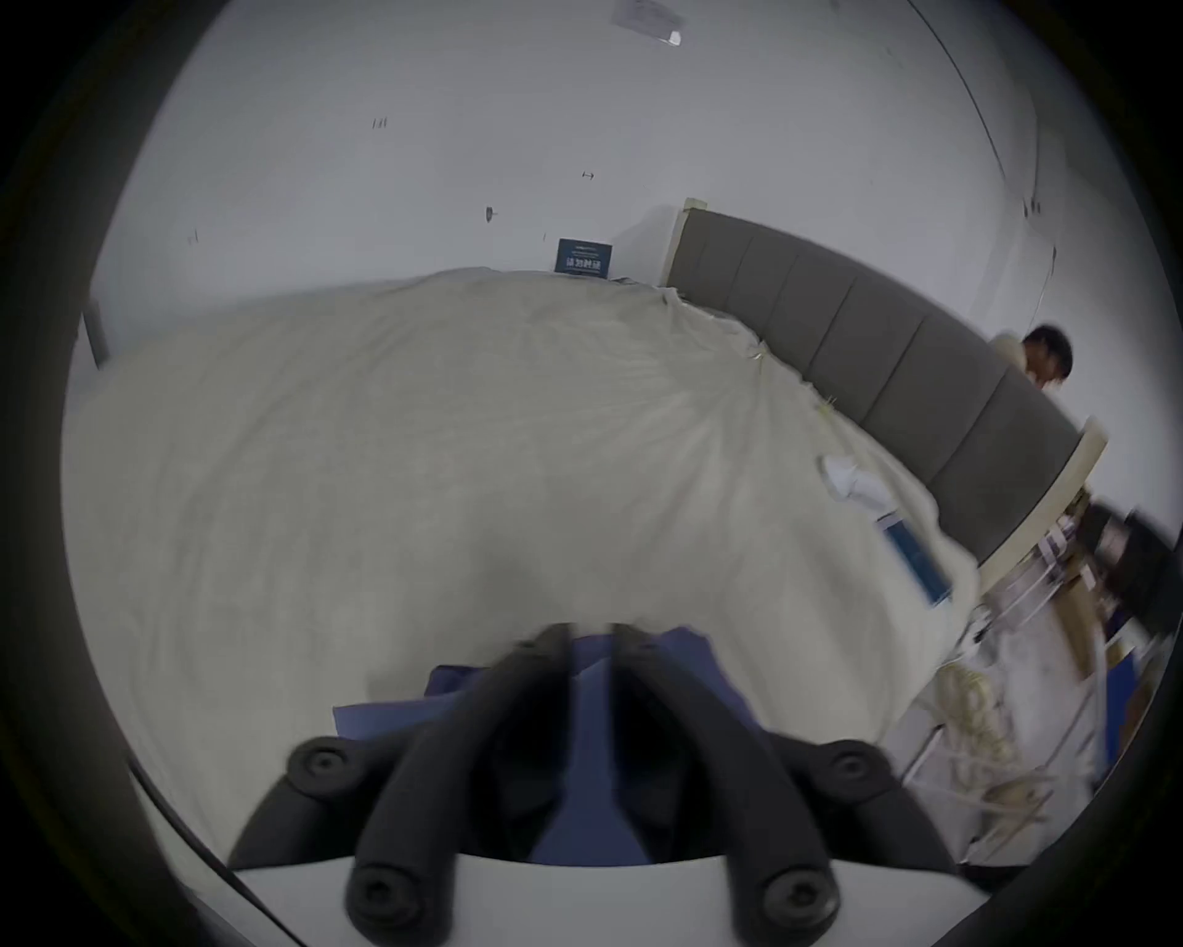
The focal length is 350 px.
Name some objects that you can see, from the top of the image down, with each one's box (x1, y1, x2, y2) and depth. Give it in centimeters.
dark blue sign: [555, 239, 612, 278]; 95.8 cm
white tissue: [819, 455, 896, 520]; 39.1 cm

